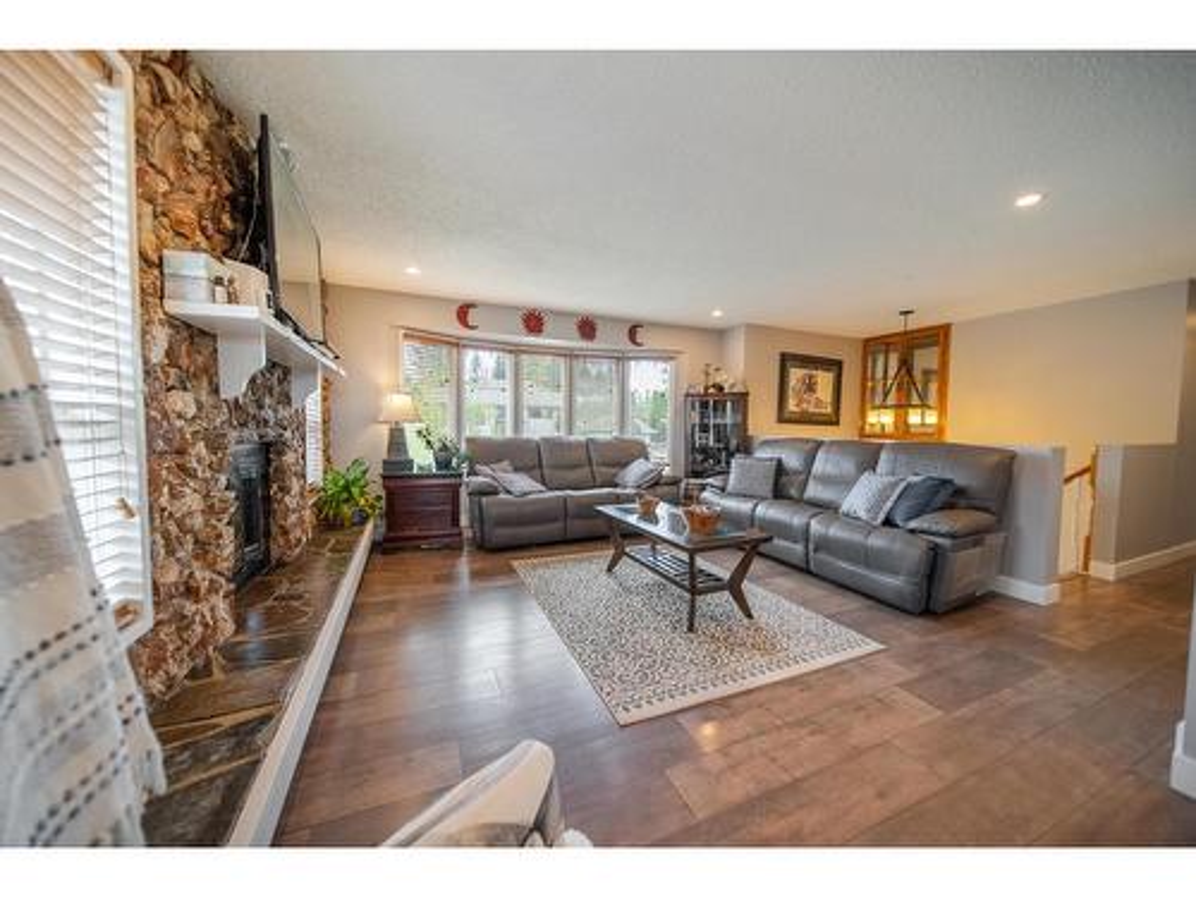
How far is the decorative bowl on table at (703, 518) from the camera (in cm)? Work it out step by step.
Opposite edges: (683, 517), (720, 517)
True span ≈ 21.3 cm
Span in the image = 720 - 683 = 37 px
Focal length ≈ 440 px
Distance from the camera = focal length × true span / span in the image = 440 × 21.3 / 37 = 253.3 cm
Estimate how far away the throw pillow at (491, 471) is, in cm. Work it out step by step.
Opposite edges: (475, 472), (513, 468)
True span ≈ 37.6 cm
Span in the image = √((513 - 475)² + (472 - 468)²) = 38 px
Distance from the camera = focal length × true span / span in the image = 440 × 37.6 / 38 = 435.4 cm
